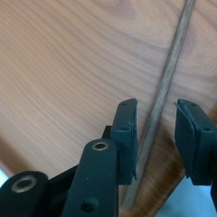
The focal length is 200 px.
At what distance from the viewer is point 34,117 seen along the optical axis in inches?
4.99

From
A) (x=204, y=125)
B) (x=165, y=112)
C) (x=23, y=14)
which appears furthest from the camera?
(x=23, y=14)

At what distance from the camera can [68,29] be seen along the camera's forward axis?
13.9cm

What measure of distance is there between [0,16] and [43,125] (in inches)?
3.30

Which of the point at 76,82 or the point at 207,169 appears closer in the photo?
the point at 207,169

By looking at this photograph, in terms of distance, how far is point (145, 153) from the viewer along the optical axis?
113 mm

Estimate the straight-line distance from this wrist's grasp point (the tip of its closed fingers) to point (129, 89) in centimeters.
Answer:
2.7

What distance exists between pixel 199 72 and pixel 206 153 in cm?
7.0

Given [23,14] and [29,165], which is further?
[23,14]

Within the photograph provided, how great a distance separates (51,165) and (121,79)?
6.6cm

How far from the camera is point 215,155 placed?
0.07 meters

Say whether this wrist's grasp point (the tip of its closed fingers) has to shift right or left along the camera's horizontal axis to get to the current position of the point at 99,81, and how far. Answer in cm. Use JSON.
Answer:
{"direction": "left", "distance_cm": 3.2}

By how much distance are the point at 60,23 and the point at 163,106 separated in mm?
90

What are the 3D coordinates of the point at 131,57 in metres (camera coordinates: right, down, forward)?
(0.015, -0.034, 0.129)

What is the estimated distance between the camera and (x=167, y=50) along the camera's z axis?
0.416ft

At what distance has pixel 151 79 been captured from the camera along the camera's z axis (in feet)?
0.41

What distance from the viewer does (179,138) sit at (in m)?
0.09

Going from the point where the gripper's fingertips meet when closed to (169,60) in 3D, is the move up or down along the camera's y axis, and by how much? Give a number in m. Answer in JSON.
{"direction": "up", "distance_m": 0.038}

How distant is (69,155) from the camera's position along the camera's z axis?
0.389 feet

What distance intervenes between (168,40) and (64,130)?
89 mm

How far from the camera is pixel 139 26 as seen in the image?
133 mm

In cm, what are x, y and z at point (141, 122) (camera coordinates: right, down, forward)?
(2.0, 0.9, 11.8)

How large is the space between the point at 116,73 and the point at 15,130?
0.226 feet

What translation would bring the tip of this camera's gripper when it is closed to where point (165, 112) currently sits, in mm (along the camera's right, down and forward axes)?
(8, -4, 8)

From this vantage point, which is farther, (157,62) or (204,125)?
(157,62)

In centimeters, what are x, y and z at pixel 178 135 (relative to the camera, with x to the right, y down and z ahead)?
(3.3, 1.3, 8.9)

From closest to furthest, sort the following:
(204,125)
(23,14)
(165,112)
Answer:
(204,125) < (165,112) < (23,14)
